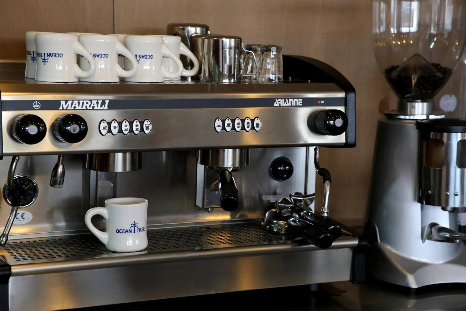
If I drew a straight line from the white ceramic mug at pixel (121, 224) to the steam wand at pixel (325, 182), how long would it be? ~0.45 m
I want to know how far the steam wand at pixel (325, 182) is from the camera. ~1.97 m
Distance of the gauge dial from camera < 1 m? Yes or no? no
